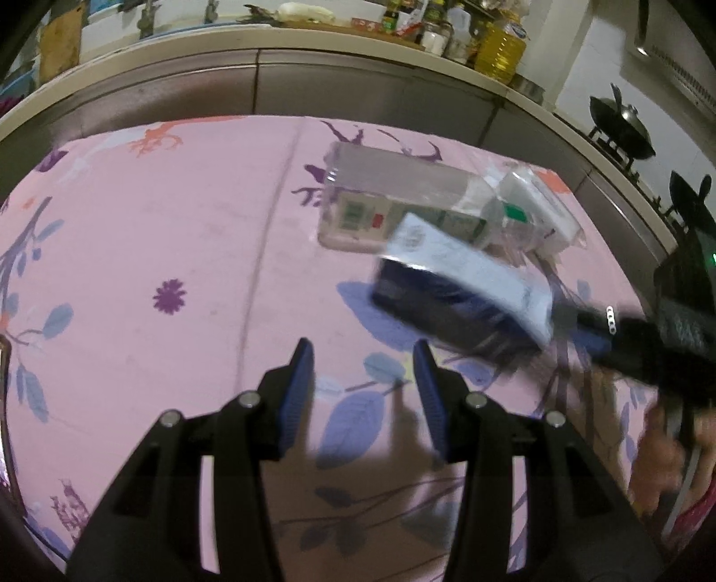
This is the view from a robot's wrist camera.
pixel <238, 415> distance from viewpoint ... 6.9 cm
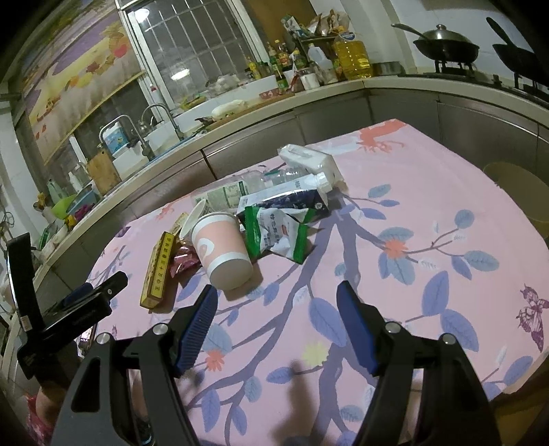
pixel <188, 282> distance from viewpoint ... 28.9 cm
